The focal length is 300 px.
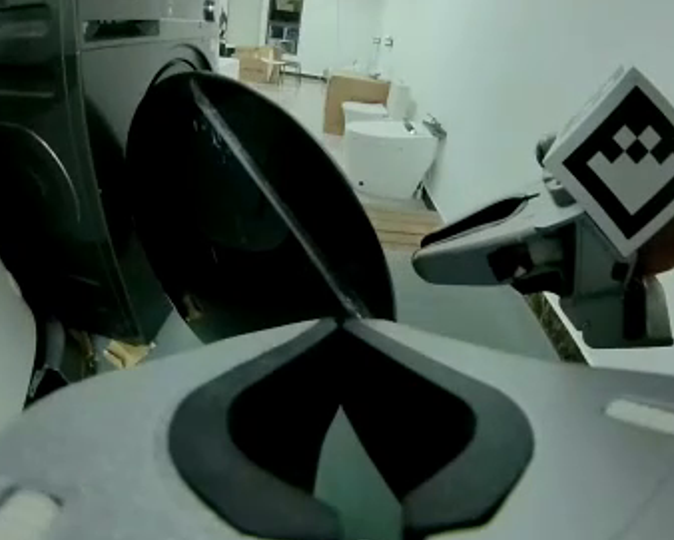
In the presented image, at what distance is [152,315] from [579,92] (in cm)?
153.4

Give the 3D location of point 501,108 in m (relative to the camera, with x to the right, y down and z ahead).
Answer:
(0.844, -0.763, 1.249)

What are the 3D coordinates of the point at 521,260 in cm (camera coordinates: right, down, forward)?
(11.1, -0.1, 17.0)

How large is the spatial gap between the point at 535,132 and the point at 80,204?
1.505 metres

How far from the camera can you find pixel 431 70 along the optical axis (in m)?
2.017

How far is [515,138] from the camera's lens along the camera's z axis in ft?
3.853

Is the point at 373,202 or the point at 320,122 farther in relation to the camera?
the point at 320,122

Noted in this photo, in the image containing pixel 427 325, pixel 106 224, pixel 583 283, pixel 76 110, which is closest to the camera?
pixel 583 283

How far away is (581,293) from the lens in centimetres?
15.0

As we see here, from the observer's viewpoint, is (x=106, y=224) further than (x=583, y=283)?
Yes

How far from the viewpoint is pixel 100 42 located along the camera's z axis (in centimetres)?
28.4

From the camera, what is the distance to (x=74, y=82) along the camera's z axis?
0.284 metres

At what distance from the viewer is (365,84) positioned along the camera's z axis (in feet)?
8.455

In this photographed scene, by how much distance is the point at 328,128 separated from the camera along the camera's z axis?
2865 mm

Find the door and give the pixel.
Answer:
(250, 206)

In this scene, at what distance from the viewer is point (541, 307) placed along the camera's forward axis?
1.059m

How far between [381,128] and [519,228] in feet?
6.754

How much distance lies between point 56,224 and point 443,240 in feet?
2.183
